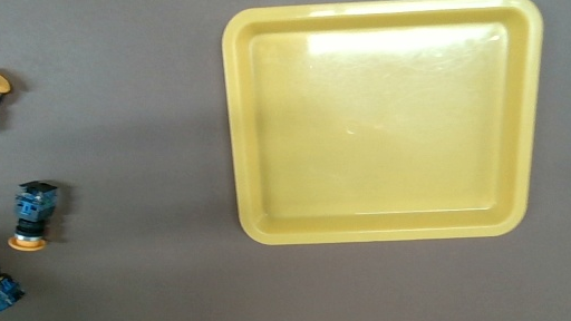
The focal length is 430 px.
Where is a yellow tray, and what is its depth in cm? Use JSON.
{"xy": [235, 119], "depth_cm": 47.9}
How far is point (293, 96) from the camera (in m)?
0.49
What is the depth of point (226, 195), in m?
0.53
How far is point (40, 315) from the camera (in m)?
0.58
